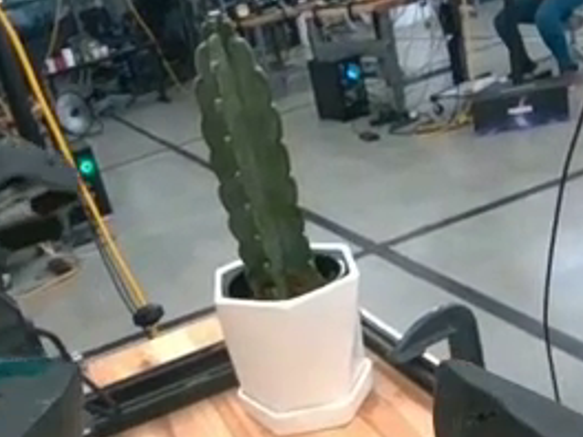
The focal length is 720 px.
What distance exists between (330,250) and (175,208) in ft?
12.97

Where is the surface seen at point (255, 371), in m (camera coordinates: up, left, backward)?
(-0.141, 0.035, -0.647)

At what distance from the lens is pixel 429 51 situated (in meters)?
5.51

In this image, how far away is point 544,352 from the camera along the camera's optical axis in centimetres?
224.9

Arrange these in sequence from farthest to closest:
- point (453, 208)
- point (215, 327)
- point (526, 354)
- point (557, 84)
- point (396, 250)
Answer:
1. point (557, 84)
2. point (453, 208)
3. point (396, 250)
4. point (526, 354)
5. point (215, 327)

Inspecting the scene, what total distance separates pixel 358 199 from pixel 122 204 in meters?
1.84

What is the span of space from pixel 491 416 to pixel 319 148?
513.8cm

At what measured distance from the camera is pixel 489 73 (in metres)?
5.17

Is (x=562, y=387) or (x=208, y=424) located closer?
(x=208, y=424)

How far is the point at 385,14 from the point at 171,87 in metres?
1.95

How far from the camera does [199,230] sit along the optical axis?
4.07 meters

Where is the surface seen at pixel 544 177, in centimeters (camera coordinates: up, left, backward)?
(18.9, -120.0, -365.4)

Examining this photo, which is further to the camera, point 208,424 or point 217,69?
point 208,424

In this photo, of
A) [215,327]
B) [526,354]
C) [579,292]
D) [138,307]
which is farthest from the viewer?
[579,292]

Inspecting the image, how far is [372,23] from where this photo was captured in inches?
213.56

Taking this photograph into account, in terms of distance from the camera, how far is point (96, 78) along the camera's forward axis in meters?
6.00

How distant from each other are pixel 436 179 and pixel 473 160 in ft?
1.03

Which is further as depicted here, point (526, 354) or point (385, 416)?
point (526, 354)

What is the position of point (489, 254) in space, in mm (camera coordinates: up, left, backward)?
(-151, -774, -2974)

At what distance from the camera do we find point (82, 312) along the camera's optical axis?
335.0cm

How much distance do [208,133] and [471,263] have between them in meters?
2.47

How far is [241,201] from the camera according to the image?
0.62 meters

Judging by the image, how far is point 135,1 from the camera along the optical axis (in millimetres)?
5868
